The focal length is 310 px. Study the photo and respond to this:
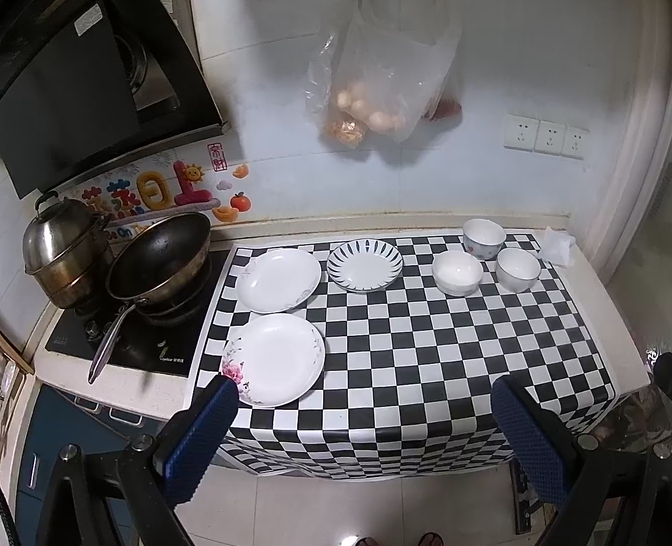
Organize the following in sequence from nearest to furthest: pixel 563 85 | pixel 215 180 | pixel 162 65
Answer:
pixel 162 65 → pixel 563 85 → pixel 215 180

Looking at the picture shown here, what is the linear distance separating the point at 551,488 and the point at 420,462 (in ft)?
2.008

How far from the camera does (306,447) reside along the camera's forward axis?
1.578ft

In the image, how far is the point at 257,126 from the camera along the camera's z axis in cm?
66.4

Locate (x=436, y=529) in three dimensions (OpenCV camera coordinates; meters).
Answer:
(0.350, 0.960, 0.802)

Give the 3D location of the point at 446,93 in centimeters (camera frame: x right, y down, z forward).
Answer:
(23.2, -40.1, 56.1)

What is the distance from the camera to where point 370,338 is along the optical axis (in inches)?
23.04

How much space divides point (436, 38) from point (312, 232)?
23.43 inches

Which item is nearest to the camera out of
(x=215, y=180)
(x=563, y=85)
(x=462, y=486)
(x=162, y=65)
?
(x=162, y=65)

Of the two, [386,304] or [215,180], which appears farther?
[215,180]

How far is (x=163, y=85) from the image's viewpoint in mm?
489

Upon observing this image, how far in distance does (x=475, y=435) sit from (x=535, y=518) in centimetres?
86.6

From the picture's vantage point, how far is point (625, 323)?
22.66 inches

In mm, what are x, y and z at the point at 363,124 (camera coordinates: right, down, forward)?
(54, -322, 608)

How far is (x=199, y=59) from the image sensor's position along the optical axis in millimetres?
530

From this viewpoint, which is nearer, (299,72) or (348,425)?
(348,425)

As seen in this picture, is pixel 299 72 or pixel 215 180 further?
pixel 215 180

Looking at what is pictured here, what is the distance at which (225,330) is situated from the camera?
639 mm

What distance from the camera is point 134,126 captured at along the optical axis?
427 millimetres

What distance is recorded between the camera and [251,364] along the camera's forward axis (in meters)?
0.568

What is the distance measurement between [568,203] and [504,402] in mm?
927

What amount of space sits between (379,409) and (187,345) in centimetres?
43.1

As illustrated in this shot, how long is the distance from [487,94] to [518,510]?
4.501 feet
